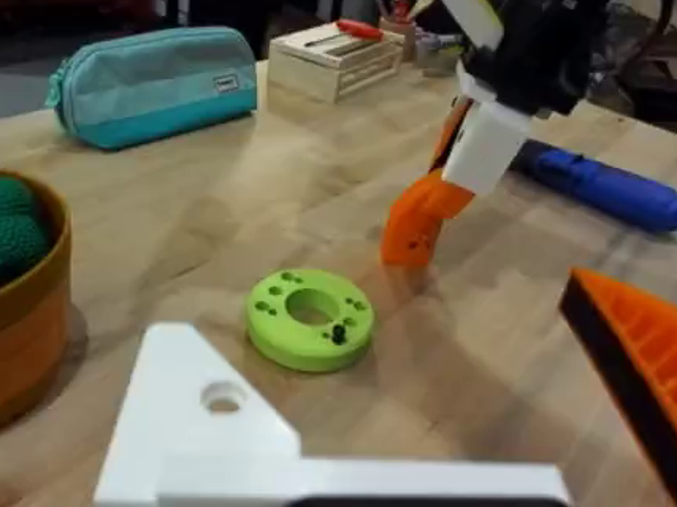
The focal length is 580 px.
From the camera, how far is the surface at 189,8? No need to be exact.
roughly 237 centimetres

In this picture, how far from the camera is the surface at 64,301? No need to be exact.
roughly 31 centimetres

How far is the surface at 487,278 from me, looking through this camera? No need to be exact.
roughly 50 centimetres

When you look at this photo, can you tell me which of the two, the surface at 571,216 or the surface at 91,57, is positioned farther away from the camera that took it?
the surface at 571,216

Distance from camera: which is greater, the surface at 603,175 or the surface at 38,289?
the surface at 603,175

